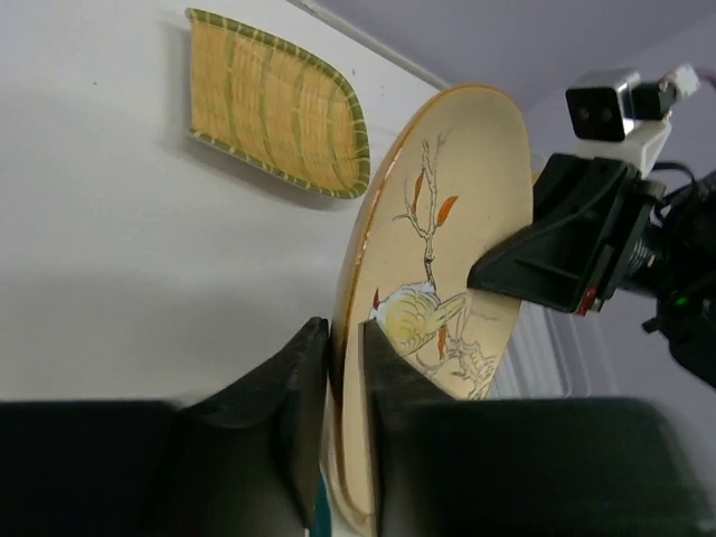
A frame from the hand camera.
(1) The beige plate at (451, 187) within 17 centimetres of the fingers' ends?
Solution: Yep
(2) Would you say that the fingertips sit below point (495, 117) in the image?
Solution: Yep
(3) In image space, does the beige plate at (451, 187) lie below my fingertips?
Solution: Nope
